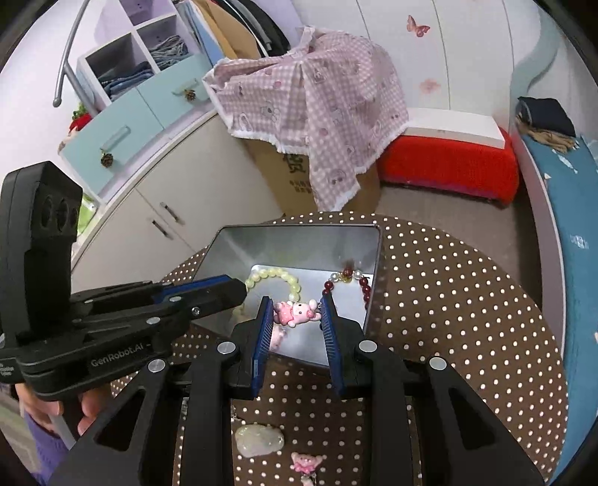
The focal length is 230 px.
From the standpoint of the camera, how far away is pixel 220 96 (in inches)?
29.32

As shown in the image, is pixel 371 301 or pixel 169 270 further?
pixel 169 270

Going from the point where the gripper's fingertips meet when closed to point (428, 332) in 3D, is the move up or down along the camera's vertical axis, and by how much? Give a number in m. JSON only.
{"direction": "down", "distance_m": 0.029}

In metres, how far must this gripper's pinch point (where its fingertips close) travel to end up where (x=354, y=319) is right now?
0.073

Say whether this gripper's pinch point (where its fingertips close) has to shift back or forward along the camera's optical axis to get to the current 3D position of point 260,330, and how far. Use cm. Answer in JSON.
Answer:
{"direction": "back", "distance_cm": 3.8}

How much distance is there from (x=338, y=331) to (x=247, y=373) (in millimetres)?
40

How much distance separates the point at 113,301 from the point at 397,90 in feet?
4.188

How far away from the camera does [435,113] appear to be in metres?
0.915

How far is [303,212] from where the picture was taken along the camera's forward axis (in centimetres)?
117.6

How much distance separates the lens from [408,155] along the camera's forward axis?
0.970 meters

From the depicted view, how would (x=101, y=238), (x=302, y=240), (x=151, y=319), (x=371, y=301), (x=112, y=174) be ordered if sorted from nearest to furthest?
(x=151, y=319) < (x=371, y=301) < (x=302, y=240) < (x=101, y=238) < (x=112, y=174)

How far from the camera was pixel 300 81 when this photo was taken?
0.551 m

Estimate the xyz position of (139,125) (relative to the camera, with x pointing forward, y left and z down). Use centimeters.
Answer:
(63.7, 58.9, -46.9)

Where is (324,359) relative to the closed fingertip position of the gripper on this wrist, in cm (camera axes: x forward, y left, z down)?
(3.8, -2.3, 5.1)

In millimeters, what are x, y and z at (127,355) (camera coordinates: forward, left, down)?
(65, 65, 42)

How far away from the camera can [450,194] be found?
104.5 centimetres

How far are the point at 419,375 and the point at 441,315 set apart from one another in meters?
0.116

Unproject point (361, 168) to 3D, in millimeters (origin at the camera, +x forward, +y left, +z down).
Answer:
(807, -253, -304)

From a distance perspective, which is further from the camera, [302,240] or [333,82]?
[333,82]

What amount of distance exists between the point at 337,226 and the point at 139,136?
2.939ft

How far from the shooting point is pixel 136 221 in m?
0.660

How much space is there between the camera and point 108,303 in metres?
0.114

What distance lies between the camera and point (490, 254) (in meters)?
0.774

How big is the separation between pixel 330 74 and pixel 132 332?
2.657 ft

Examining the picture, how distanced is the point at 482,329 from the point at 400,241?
0.115 metres

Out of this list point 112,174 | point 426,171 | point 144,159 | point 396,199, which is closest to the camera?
point 112,174

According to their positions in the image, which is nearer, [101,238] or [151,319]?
[151,319]
